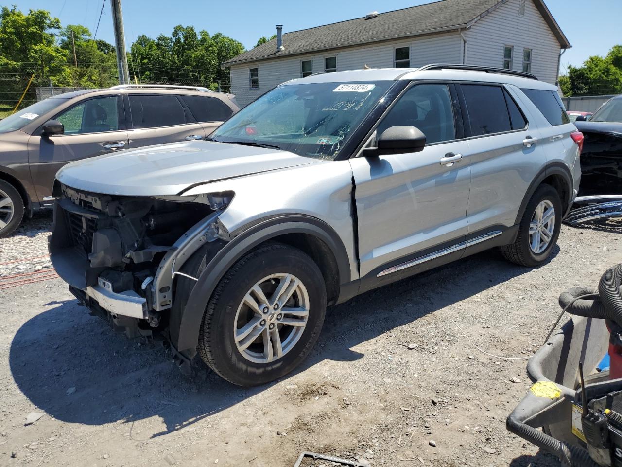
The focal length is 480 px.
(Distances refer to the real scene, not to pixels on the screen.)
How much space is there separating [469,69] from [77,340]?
13.4 feet

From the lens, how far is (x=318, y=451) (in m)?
2.49

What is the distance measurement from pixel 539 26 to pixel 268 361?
90.3 feet

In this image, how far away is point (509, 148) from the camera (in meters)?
4.41

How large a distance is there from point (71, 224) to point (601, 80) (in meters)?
48.3

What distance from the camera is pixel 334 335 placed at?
12.2ft

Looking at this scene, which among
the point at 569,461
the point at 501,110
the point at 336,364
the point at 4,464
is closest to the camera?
the point at 569,461

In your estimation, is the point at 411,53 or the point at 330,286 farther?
the point at 411,53

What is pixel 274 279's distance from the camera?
2990 millimetres

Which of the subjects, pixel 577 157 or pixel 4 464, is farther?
pixel 577 157

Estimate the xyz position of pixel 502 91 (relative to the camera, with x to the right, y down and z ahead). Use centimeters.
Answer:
(184, -136, 461)

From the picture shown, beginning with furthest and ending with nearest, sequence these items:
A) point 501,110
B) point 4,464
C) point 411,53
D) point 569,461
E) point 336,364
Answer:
point 411,53 > point 501,110 > point 336,364 > point 4,464 > point 569,461

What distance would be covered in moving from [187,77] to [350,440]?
56236 mm

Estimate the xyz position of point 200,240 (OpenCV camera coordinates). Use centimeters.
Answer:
(-61, 4, 268)

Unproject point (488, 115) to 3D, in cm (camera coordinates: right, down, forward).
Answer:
(161, -107, 436)

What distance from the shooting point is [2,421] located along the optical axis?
2.77 metres

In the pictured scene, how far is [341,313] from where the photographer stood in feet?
13.4

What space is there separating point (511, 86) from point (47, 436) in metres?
4.76

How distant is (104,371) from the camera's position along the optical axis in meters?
3.25

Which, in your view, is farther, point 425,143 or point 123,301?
point 425,143

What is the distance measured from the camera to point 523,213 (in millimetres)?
4699

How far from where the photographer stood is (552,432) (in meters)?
2.00

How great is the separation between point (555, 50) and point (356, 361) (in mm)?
28644
